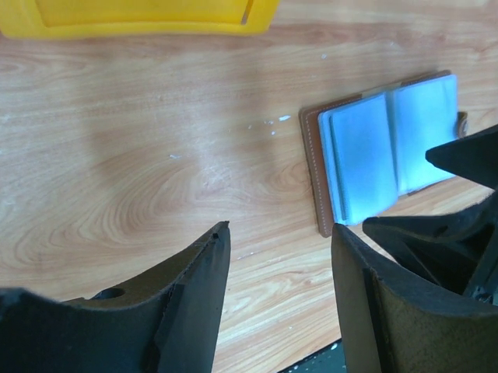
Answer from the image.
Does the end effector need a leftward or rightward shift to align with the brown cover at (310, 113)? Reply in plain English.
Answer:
That's right.
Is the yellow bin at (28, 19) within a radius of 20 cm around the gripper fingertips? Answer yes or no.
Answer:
yes
